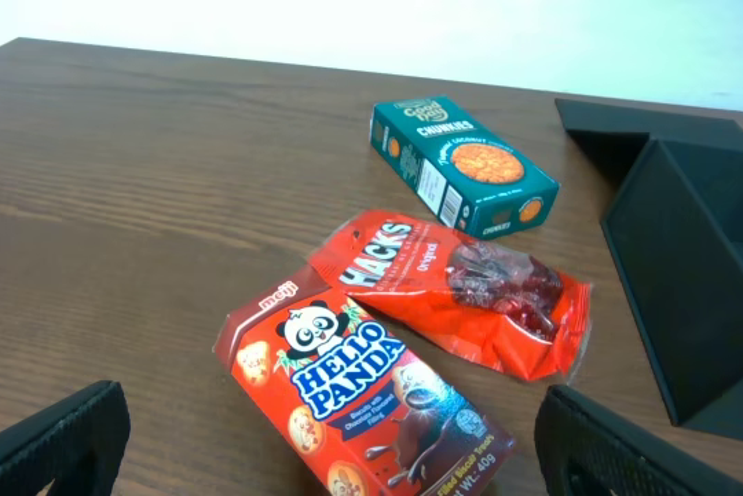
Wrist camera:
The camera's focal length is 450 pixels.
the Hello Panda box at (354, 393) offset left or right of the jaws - right: 1.2cm
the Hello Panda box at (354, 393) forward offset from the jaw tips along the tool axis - 8.4cm
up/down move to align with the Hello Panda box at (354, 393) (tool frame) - down: 7.7cm
